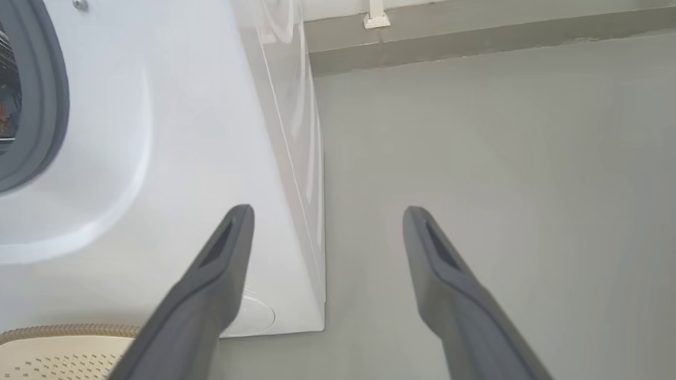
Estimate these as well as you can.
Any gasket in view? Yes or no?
yes
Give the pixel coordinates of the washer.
column 172, row 109
